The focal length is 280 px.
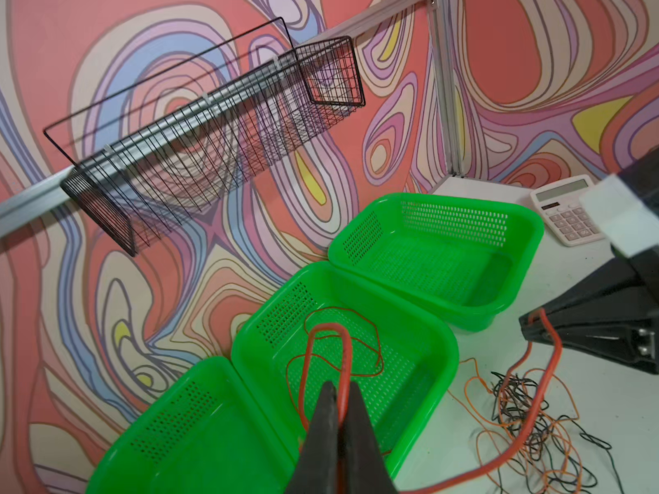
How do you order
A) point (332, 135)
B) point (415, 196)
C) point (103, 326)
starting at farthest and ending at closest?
point (415, 196) > point (332, 135) > point (103, 326)

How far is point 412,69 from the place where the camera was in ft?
2.233

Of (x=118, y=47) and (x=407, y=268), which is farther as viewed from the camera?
(x=407, y=268)

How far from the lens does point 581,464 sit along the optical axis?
0.327 meters

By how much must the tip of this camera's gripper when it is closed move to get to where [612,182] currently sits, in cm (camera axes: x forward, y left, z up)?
(5.0, -15.2, 8.2)

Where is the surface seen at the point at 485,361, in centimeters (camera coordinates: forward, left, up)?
(44.2, -25.3, -17.3)

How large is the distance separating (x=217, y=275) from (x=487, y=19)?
0.771 m

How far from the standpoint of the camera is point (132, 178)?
1.439 ft

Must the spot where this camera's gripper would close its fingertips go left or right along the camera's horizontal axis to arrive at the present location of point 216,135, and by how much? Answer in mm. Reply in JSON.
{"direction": "left", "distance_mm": 200}

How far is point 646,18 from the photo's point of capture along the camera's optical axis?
42.4cm

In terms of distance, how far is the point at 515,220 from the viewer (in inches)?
20.45

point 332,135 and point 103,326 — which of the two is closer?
point 103,326

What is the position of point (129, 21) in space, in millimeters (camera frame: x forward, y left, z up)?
(388, 278, 295)

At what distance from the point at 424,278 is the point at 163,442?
1.920 ft

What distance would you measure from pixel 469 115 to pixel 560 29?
0.251 meters

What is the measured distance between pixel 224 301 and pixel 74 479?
37.2 centimetres

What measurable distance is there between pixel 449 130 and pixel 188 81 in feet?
2.253

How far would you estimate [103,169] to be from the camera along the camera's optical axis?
378 mm

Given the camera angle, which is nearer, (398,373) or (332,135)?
(398,373)

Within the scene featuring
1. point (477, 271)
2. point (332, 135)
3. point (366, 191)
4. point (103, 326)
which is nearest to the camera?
point (103, 326)

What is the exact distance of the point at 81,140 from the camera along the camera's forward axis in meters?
0.395

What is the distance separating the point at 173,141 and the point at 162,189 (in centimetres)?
7.5

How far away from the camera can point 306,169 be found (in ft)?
1.988

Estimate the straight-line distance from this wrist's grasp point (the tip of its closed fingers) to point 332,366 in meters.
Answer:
0.471

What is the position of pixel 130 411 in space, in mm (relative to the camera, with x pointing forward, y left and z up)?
(533, 372, -289)

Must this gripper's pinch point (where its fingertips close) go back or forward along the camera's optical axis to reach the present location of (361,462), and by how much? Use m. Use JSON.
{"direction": "back", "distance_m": 0.033}

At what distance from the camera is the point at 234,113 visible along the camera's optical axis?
0.493 metres
